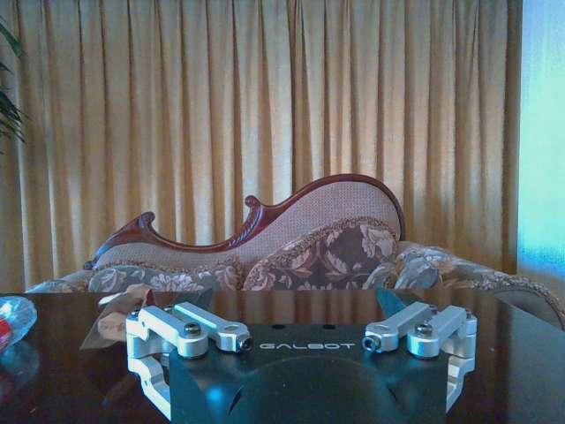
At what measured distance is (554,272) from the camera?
1.71 m

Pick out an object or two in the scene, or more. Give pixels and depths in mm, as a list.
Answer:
- wrapper [116,314]: 408 mm

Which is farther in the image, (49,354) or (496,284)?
(496,284)

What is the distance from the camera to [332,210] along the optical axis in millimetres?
1777

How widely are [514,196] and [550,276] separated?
79.7 cm

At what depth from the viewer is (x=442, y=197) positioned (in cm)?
242.4

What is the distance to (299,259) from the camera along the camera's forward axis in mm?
1582

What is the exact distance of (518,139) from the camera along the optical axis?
227.7 centimetres

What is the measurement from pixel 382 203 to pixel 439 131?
3.244 feet

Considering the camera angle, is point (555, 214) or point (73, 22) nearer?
point (555, 214)

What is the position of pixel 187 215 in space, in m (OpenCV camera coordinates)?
(-0.634, 0.010, 2.404)

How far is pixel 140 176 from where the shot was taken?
2375 millimetres

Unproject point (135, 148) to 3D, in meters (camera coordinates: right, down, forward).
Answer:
(-0.982, -0.445, 2.359)

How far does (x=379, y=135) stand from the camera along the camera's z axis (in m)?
2.41

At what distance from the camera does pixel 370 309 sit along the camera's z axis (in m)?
0.56

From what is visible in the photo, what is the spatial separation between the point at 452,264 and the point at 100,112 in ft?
7.60

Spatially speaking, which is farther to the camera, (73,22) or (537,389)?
(73,22)

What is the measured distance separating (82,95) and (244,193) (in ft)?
4.23
